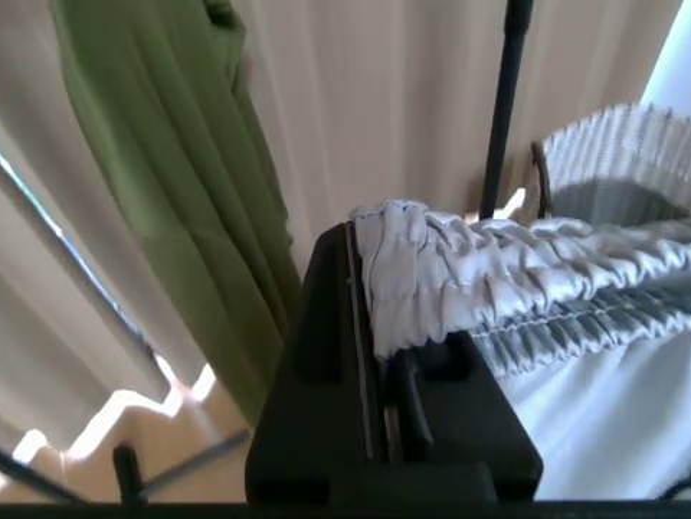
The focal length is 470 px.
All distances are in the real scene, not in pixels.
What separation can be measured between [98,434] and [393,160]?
79.4 cm

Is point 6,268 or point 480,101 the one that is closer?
point 6,268

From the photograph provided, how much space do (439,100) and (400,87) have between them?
0.298 feet

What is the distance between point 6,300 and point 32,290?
4.1cm

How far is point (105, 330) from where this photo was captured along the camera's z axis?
0.73 m

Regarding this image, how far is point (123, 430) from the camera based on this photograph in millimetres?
936

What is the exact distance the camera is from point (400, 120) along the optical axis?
765 mm

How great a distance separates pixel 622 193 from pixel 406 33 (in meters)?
0.51

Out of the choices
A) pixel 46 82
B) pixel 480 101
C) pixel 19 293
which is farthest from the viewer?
pixel 480 101

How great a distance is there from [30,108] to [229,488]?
2.330 feet

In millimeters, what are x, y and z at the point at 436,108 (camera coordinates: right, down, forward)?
(152, -254, 785)

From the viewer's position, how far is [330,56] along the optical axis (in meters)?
0.63

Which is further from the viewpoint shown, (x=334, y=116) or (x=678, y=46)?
(x=678, y=46)

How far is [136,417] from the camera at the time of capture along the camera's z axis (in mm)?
951

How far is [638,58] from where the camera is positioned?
970 mm

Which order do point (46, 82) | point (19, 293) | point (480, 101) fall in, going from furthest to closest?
point (480, 101) → point (19, 293) → point (46, 82)

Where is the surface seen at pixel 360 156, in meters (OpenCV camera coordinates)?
(0.024, -0.173, 0.775)

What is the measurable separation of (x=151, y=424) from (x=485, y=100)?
906 mm

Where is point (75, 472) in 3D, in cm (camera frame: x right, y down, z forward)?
(-53.4, 42.0, 89.0)

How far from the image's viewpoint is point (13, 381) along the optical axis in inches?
28.07

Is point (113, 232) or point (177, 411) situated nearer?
point (113, 232)

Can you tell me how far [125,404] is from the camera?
3.007 feet

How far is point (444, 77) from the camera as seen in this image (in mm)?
747
